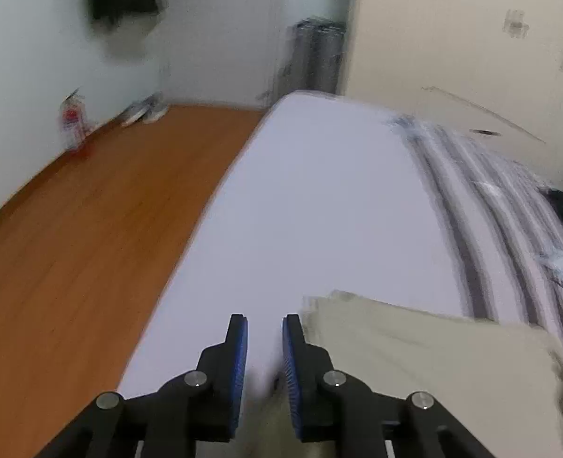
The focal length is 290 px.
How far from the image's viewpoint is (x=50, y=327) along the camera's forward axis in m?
0.66

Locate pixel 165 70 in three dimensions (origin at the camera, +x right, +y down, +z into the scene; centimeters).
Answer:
(-90.0, -128.2, 191.2)

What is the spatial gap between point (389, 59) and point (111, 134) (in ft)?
5.64

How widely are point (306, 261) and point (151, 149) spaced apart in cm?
150.4

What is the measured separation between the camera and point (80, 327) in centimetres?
68.8

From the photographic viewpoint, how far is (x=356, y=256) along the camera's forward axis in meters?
0.29

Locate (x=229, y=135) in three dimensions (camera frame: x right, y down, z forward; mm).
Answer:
(-311, -579, 1686)

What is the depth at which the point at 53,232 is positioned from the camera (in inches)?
36.79

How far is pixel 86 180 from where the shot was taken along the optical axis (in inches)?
47.70

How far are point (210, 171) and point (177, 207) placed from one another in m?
0.30

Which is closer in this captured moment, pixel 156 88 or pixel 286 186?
pixel 286 186

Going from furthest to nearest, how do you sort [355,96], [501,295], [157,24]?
[157,24], [355,96], [501,295]

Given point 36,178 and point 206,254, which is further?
point 36,178

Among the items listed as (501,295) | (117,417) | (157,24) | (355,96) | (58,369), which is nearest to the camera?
(117,417)

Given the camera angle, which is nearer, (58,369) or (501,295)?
(501,295)

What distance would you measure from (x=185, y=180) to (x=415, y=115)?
3.904 ft

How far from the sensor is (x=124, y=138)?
5.177 feet

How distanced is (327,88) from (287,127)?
105.6 centimetres

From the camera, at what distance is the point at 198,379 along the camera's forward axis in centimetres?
7.3

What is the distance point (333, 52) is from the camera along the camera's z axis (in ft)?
4.13

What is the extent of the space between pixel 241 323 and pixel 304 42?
5.134 ft

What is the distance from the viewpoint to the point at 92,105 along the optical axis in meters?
1.39

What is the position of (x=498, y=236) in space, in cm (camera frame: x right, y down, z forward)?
(34.3, 0.6, 35.8)
